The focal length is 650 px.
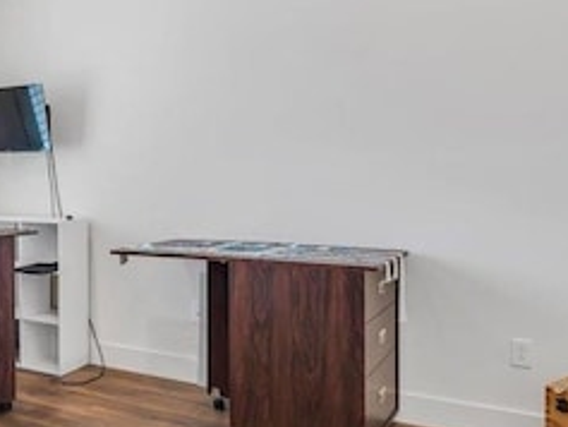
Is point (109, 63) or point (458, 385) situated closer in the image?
point (458, 385)

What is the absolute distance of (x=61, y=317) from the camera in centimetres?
374

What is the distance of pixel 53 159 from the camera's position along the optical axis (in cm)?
406

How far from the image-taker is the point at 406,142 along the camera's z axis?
332cm

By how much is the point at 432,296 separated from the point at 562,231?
23.9 inches

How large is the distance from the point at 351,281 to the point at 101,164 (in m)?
1.92

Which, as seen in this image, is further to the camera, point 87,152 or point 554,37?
point 87,152

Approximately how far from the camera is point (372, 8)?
131 inches

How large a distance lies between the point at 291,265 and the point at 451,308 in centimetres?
88

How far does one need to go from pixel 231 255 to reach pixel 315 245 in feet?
2.04

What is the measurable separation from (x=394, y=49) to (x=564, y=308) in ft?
4.49

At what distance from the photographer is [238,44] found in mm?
3590

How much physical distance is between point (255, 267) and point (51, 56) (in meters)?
2.20

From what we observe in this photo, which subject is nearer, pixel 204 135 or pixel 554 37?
pixel 554 37

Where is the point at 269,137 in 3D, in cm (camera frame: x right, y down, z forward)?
(-11, -42, 357)

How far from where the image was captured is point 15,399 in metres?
3.30

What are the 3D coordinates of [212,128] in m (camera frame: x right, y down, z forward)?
(-0.43, -0.49, 3.68)

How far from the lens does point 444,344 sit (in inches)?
131

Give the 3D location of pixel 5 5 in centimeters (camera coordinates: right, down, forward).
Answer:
(-193, -145, 413)

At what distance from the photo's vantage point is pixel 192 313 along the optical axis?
377 cm

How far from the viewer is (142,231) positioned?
153 inches
